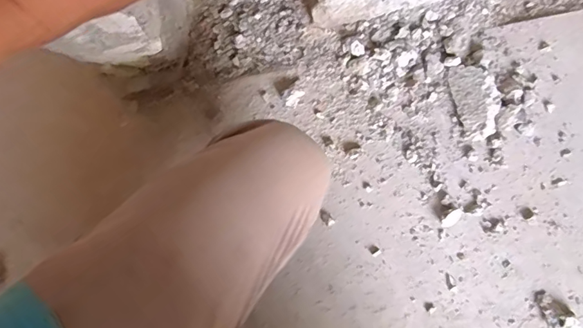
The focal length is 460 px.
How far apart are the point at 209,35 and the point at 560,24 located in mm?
519

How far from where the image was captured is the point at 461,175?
622mm

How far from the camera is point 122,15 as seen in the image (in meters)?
0.475

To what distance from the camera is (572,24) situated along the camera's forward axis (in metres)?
0.633

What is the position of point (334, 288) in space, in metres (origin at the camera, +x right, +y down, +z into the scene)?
(0.058, 0.166, 0.615)

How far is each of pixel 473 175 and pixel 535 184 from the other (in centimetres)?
8.6

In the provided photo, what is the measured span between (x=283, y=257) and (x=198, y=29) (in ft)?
1.269

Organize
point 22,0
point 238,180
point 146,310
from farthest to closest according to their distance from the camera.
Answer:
point 238,180 → point 146,310 → point 22,0

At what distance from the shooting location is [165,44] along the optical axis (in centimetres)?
56.1

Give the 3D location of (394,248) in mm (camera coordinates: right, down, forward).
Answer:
(141, 115, 617)

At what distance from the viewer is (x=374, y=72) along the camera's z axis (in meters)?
0.647

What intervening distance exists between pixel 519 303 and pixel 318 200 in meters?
0.329

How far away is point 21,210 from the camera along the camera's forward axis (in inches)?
26.90

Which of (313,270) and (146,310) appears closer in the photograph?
(146,310)

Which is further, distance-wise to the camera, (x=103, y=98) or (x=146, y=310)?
(x=103, y=98)

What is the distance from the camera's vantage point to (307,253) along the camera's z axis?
62.5 cm

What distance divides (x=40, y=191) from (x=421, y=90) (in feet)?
1.856

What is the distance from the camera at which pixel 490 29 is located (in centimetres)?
64.4

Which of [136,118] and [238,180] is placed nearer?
[238,180]

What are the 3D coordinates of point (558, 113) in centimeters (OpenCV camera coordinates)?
(37.9, -7.1, 61.7)

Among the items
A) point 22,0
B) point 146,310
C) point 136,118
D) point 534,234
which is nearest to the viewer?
point 22,0

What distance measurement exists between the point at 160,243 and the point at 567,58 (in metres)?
0.599

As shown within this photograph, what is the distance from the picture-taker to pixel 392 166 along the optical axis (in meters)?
0.633
